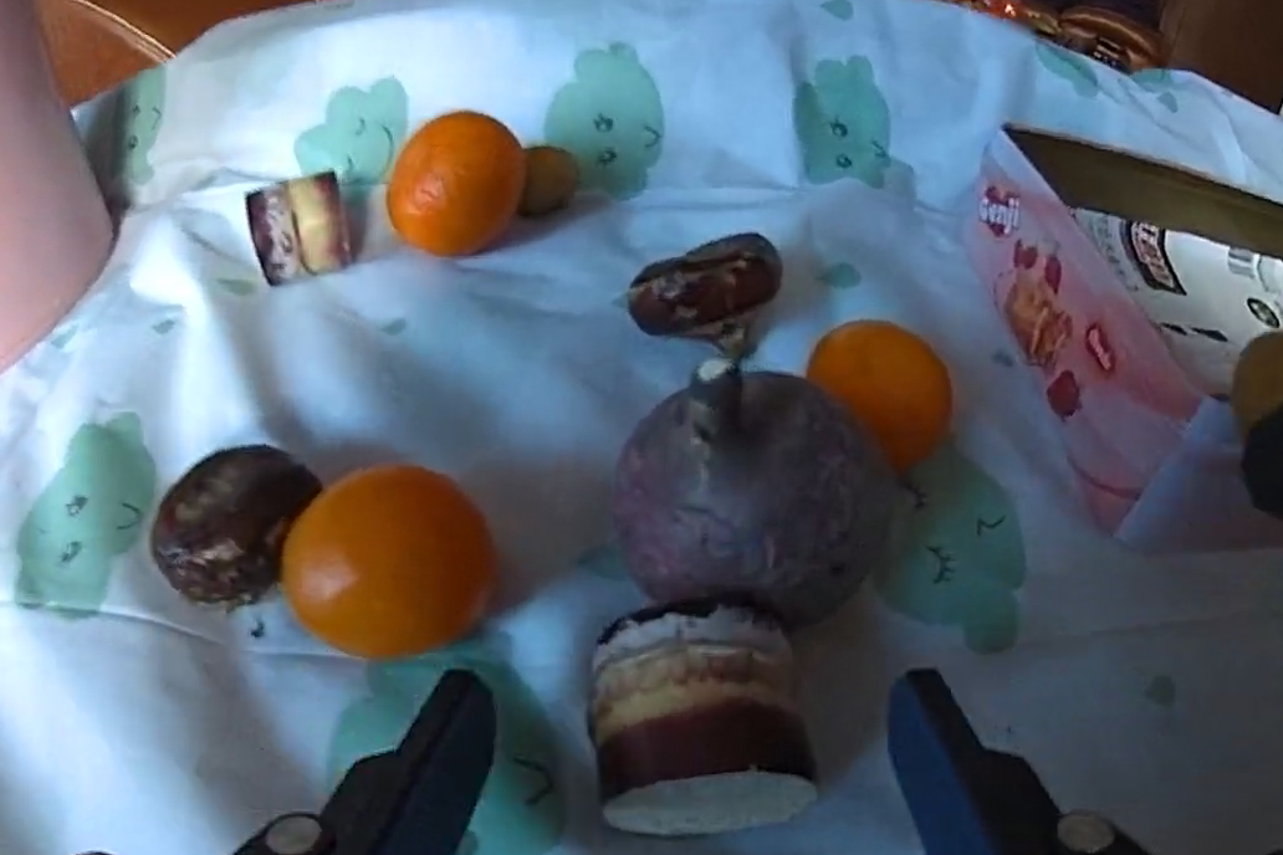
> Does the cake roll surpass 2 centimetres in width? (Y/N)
Y
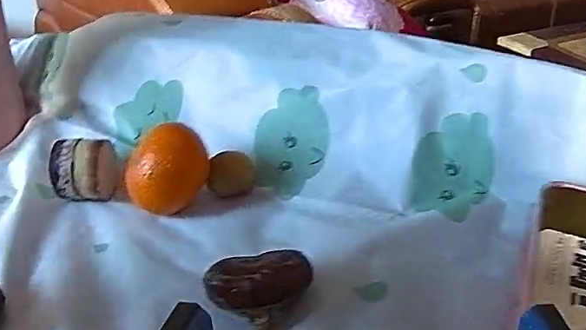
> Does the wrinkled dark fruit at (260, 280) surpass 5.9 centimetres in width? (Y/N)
N
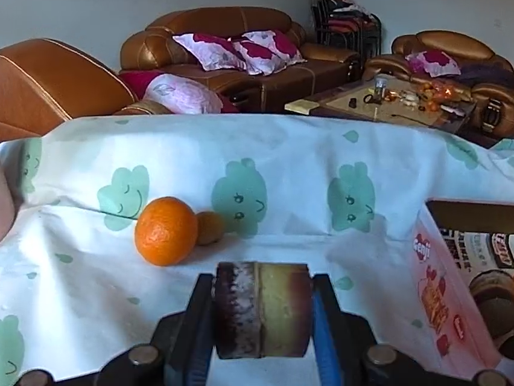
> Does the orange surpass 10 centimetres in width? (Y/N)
N
